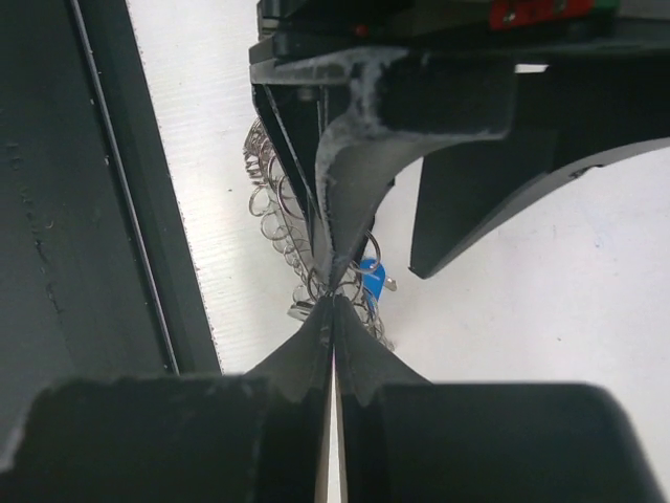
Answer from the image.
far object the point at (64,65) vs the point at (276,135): point at (64,65)
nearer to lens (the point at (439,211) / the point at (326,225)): point at (326,225)
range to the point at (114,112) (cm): 27.6
